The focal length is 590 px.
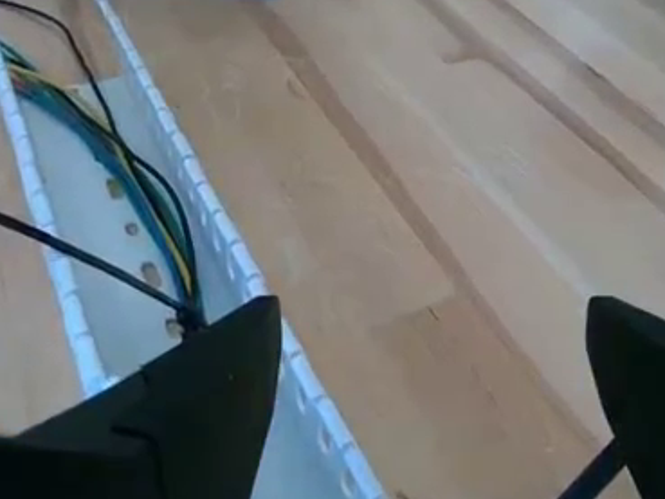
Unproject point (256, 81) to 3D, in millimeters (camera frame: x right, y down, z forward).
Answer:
(-39, -88, 309)

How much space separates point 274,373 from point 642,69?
0.349m

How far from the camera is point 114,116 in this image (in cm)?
28.2

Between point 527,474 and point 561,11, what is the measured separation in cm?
32.8

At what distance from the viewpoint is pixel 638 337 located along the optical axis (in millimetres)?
86

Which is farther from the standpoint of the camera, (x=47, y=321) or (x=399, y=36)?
(x=399, y=36)

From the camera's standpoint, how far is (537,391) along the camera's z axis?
7.91 inches

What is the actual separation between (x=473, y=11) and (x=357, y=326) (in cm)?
26.0

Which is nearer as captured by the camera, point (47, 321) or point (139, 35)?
point (47, 321)

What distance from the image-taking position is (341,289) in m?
0.227

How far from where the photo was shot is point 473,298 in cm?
22.6

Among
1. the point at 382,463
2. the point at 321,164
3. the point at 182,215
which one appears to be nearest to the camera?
the point at 382,463

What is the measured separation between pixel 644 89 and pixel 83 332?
1.071ft

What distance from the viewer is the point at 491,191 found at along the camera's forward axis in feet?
0.869

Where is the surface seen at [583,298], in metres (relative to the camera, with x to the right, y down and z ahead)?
(0.101, 0.020, 0.228)

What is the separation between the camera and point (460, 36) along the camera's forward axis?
0.354m

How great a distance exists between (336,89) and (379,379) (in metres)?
0.169

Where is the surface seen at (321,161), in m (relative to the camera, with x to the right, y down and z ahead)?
(-0.004, -0.041, 0.273)

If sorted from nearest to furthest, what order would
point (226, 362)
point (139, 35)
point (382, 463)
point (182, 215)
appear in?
point (226, 362) → point (382, 463) → point (182, 215) → point (139, 35)

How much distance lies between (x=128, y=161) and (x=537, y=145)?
0.639 ft

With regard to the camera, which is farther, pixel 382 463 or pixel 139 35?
pixel 139 35

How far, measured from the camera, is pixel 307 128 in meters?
0.288

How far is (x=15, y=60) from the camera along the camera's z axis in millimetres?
304
